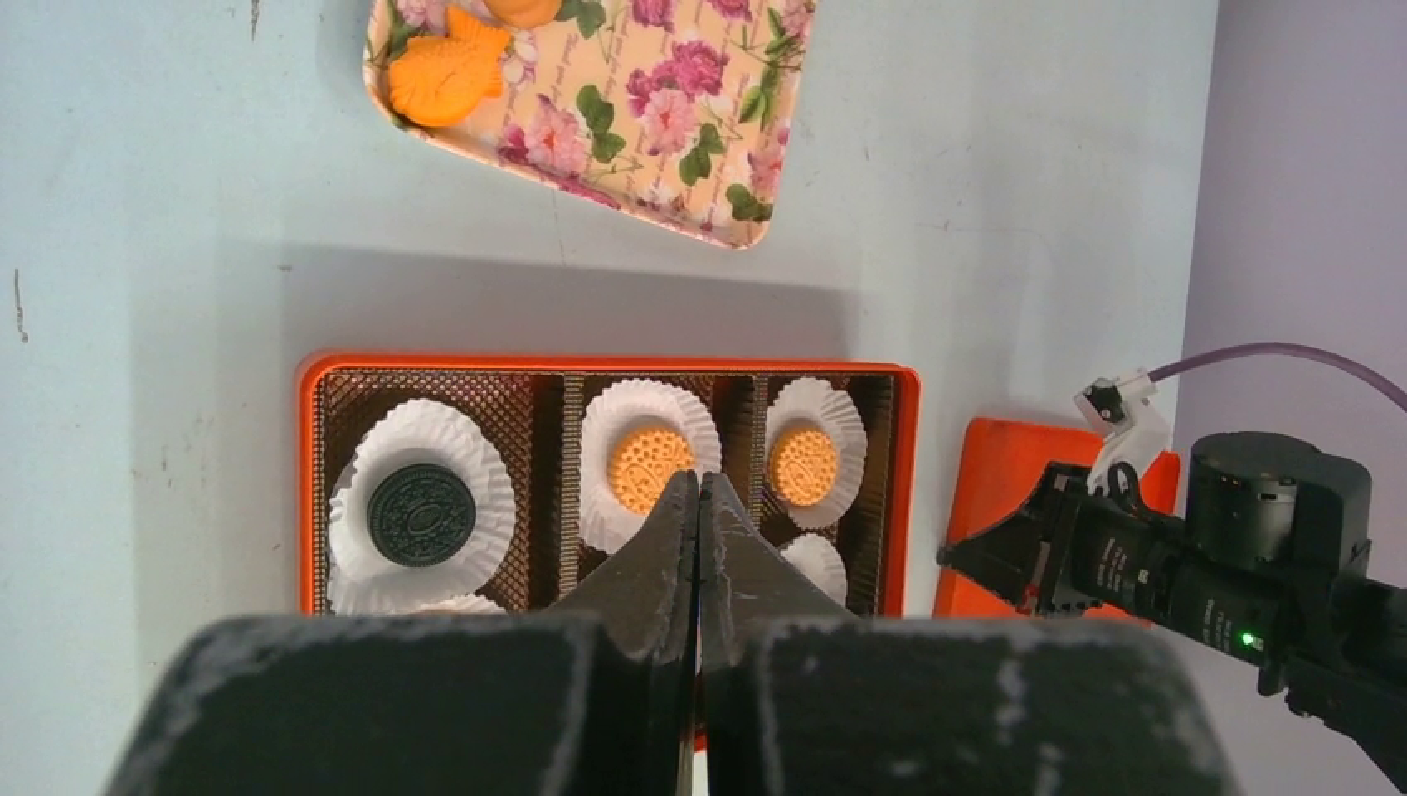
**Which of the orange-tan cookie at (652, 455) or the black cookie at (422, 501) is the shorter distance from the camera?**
The black cookie is in front.

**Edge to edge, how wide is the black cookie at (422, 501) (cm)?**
About 4.5 centimeters.

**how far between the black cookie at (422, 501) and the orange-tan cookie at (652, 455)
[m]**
0.117 meters or so.

